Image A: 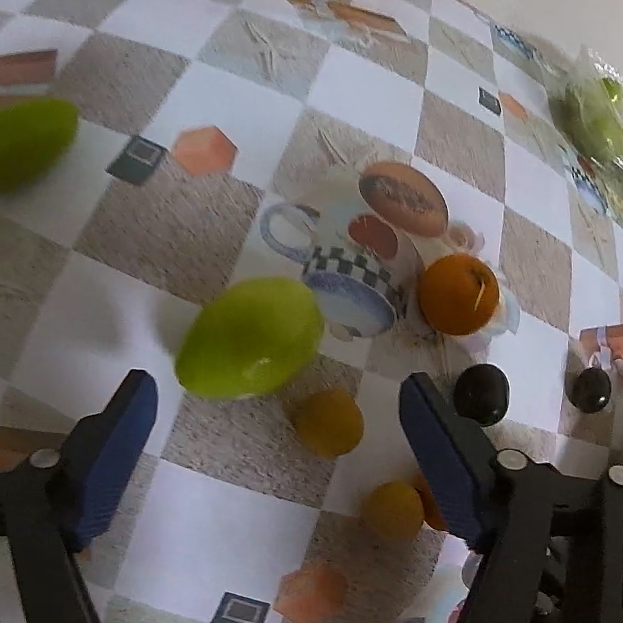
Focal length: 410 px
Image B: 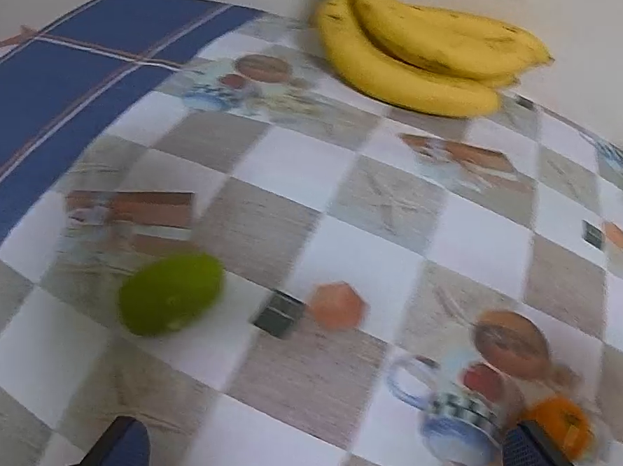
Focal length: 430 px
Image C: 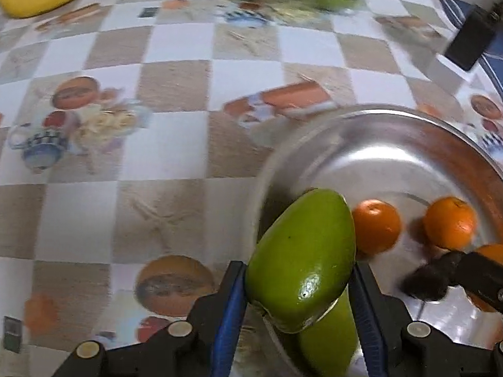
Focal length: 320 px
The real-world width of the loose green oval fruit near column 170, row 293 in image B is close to 1.4 inches.
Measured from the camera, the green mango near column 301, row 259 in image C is 4.1 inches away.
